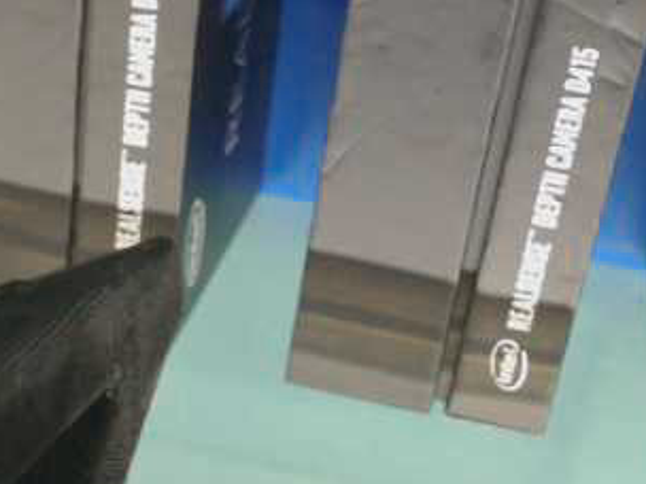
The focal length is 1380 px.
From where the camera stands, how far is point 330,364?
0.283 m

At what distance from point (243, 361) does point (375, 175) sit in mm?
105

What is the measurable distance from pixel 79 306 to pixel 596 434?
22.2cm

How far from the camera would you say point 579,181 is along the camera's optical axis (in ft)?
0.838

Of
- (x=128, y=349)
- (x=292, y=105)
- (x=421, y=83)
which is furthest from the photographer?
(x=292, y=105)

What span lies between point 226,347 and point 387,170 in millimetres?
111

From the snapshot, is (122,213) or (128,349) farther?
(122,213)

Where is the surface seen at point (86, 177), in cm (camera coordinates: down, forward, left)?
(-1.3, 27.4, 4.6)

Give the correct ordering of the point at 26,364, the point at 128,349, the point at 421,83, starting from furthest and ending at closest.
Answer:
the point at 421,83 > the point at 128,349 > the point at 26,364

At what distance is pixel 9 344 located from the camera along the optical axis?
0.384 feet

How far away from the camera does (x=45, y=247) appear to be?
0.923 feet

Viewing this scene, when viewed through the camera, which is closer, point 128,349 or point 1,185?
point 128,349

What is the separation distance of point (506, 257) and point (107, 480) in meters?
0.137

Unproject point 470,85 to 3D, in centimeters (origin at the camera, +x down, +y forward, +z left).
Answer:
(-2.9, 25.1, -2.7)

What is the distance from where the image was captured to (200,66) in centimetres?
26.9

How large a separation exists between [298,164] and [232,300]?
42 mm

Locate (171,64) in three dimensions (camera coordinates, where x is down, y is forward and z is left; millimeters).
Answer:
(-33, 262, 28)

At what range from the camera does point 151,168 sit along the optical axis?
0.889 ft

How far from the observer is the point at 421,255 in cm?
26.7

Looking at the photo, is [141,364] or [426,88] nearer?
[141,364]

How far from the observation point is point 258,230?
14.73 inches

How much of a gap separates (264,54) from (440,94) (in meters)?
0.090

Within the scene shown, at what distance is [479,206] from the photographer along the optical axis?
261 millimetres
